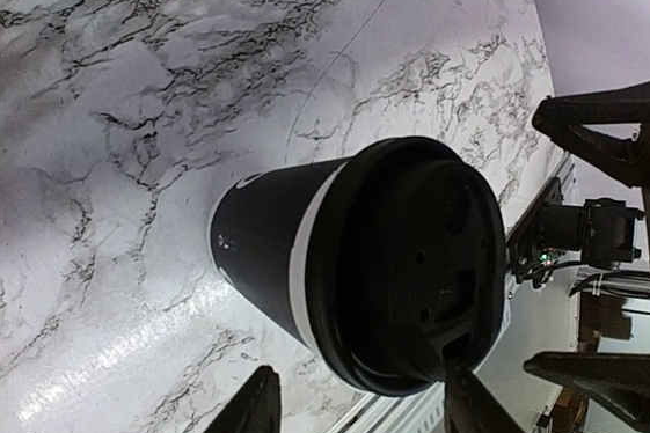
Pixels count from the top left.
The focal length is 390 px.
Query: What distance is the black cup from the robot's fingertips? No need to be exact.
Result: It measures 35 millimeters.
